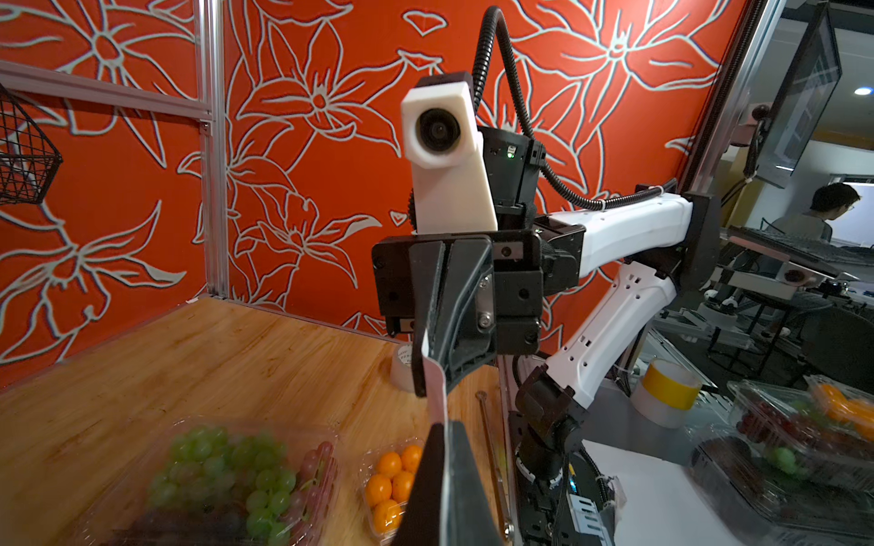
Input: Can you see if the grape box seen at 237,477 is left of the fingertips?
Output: yes
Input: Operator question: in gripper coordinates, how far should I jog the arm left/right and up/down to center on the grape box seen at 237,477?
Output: 20.6 cm to the left, 23.1 cm down
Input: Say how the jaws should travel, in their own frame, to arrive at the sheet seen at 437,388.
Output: 0.2 cm to the left, 0.1 cm up, 1.7 cm forward
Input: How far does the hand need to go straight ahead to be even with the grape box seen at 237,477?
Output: about 12.1 cm
